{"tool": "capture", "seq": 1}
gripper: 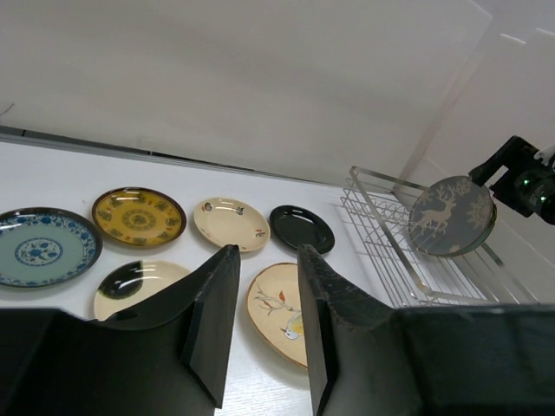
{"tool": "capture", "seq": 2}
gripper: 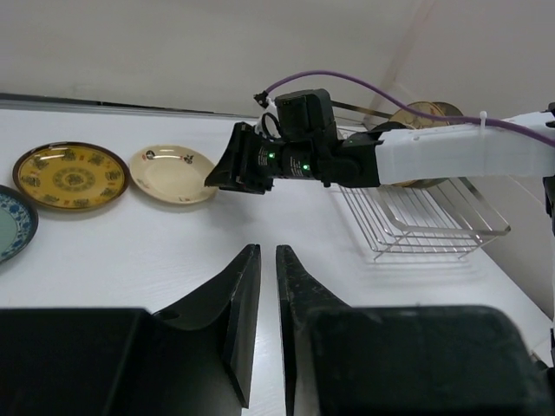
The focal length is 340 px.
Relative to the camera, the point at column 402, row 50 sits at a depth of 92 centimetres.
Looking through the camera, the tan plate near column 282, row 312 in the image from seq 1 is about 53 centimetres away.
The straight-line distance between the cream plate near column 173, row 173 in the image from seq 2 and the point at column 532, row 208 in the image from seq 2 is 75 centimetres.
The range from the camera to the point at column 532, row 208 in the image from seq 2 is 73 centimetres.
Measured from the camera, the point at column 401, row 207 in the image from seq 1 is 107 centimetres away.
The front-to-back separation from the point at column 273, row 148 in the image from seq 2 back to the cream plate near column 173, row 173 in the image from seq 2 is 11 centimetres.
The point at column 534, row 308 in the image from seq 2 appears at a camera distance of 69 centimetres.
